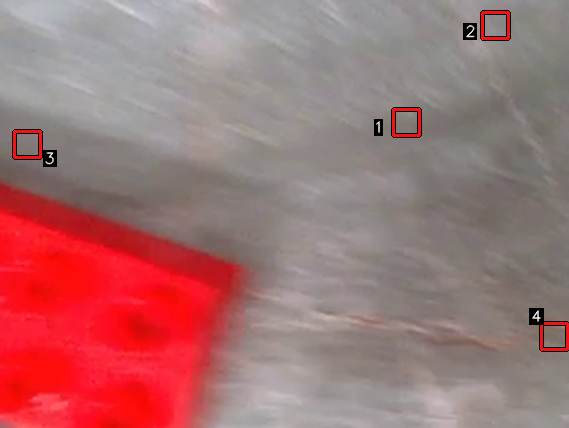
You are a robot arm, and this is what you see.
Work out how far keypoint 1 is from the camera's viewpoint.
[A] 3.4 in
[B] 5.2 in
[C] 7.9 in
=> B
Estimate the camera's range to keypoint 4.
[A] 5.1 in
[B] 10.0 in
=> A
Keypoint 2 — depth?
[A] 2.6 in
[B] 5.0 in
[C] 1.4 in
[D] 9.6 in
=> B
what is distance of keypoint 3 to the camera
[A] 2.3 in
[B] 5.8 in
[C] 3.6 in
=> B
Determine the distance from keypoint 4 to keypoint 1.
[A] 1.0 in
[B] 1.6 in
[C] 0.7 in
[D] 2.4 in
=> B
